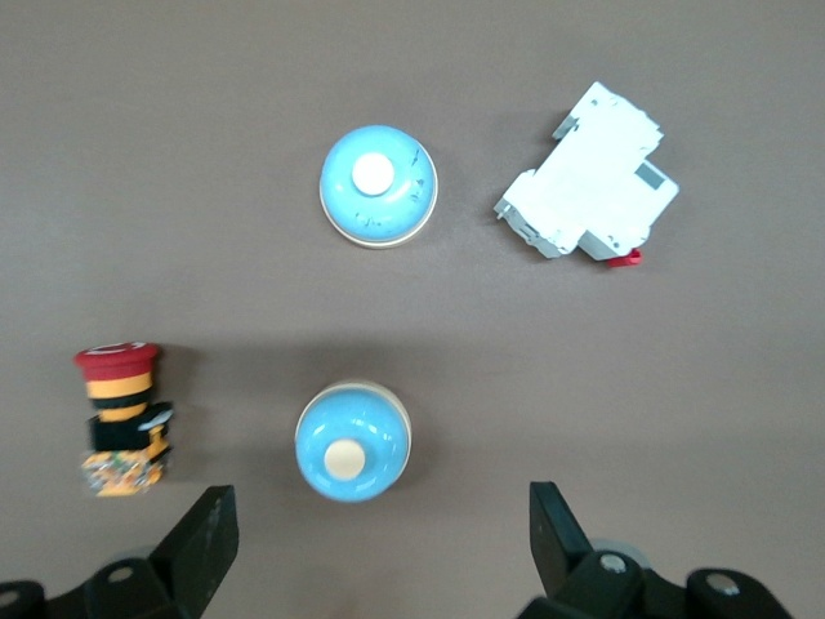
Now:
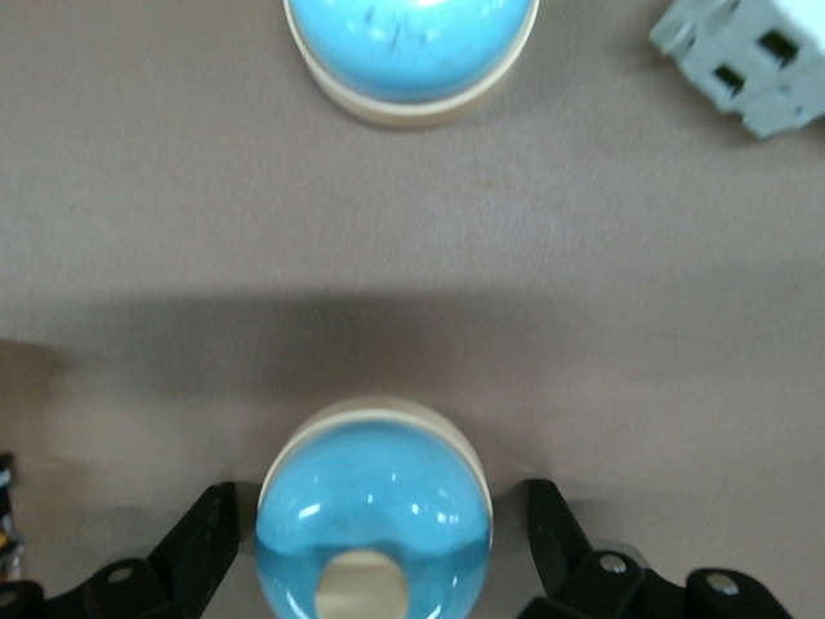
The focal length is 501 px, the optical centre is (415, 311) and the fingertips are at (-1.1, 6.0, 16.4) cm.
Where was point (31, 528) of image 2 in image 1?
[178, 441]
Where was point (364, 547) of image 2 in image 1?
[347, 439]
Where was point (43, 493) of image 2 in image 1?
[185, 423]
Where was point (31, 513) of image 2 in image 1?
[178, 434]
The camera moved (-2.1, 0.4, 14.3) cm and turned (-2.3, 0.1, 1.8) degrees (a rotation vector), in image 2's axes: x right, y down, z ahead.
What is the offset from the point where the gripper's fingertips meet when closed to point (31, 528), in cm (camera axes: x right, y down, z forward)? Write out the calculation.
Match in image 1: (178, 441)
Lens distortion: small
Without the rotation = (178, 441) rotated by (2.3, -0.1, -1.8) degrees = (183, 427)
Shift in x = 183 − 31 = 152 px
Pixels from centre = 183 − 415 = -232 px
Depth = (focal length × move right − pixels from centre × move ahead) / shift = (501 × (-2.1) − (-232) × 14.3) / 152 = (-1052.1 − (-3317.6)) / 152 = 2265.5 / 152 = 14.9 cm
Right of the camera ≈ -11.6 cm
Down from the camera ≈ 6.5 cm
From the fingertips = (right, down, depth) − fingertips = (-11.6, 6.5, 14.9) − (-1.1, 6.0, 16.4) = (-10.5, 0.5, -1.5) cm
Is that point where the fingertips would close? no
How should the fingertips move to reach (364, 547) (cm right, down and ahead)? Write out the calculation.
Match in image 1: (347, 439)
Lens distortion: small
Without the rotation = (347, 439) rotated by (2.3, -0.1, -1.8) degrees = (350, 420)
Shift in y = 420 − 547 = -127 px
Pixels from centre = 420 − 311 = 109 px
Depth = (focal length × move down − pixels from centre × move ahead) / shift = (501 × 0.4 − 109 × 14.3) / (-127) = (200.4 − 1558.7) / (-127) = -1358.3 / (-127) = 10.7 cm
Right of the camera = (x − centre x) × depth / focal length = (364 − 415) × 10.7 / 501 = -1.1 cm
Down from the camera = (y − centre y) × depth / focal length = (547 − 311) × 10.7 / 501 = 5.0 cm
From the fingertips = (right, down, depth) − fingertips = (-1.1, 5.0, 10.7) − (-1.1, 6.0, 16.4) = (0.0, -1.0, -5.7) cm
Is that point where the fingertips would close? no
